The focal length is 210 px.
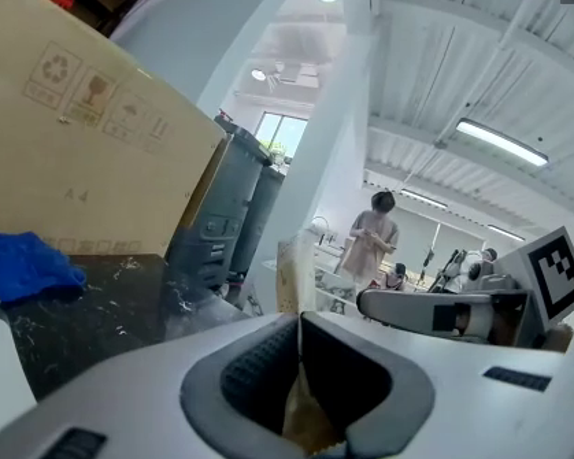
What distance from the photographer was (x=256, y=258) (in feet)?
4.459

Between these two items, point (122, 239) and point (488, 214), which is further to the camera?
point (488, 214)

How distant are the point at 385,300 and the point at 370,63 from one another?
6.688ft

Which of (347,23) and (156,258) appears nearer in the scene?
(156,258)

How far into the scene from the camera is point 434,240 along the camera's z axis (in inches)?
148.73

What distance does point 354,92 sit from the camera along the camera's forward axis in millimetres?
1227

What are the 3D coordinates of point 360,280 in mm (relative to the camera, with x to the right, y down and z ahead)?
(716, 503, 1929)

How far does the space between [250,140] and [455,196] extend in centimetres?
420.3

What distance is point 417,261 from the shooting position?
3818mm

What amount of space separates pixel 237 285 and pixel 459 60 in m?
2.779

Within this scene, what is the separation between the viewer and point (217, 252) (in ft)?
3.582

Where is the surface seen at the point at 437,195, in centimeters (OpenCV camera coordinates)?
(292.4, -63.0, 341.6)

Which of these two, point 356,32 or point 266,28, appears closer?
point 266,28

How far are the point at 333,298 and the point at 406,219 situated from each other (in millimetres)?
4033

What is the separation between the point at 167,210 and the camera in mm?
407

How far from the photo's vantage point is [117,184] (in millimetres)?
275

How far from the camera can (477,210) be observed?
312.1cm
